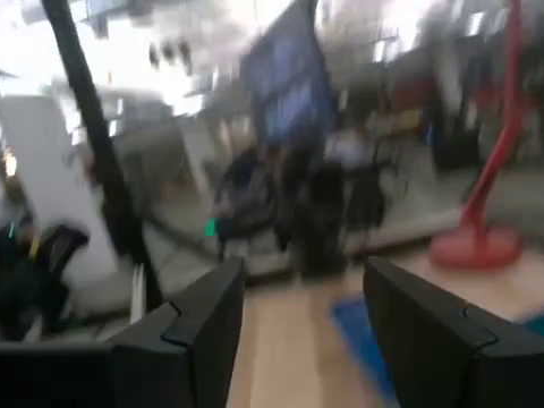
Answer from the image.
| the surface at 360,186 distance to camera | 59 centimeters |
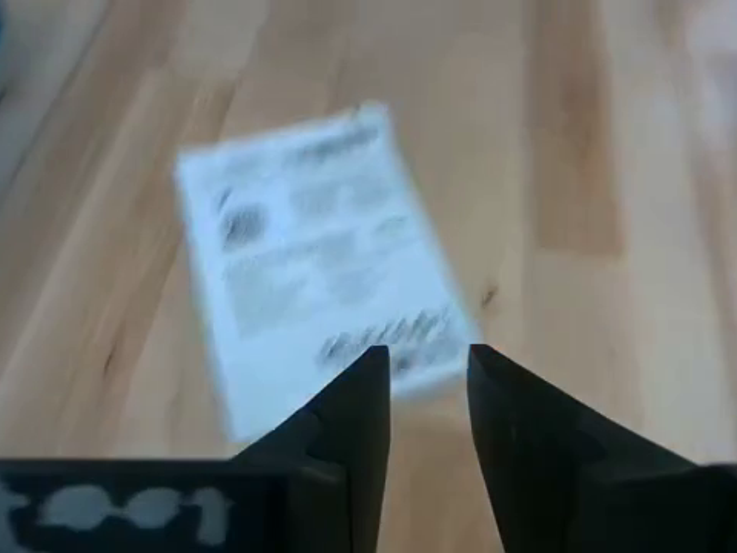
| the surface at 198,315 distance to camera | 19 centimeters |
